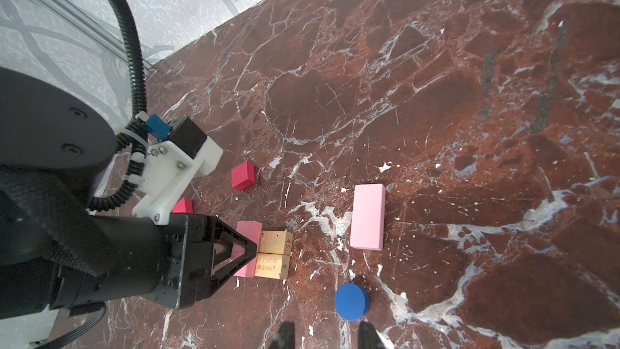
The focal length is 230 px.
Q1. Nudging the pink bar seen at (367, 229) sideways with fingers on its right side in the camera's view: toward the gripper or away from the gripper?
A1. toward the gripper

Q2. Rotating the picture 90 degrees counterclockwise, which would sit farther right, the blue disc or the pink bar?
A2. the blue disc

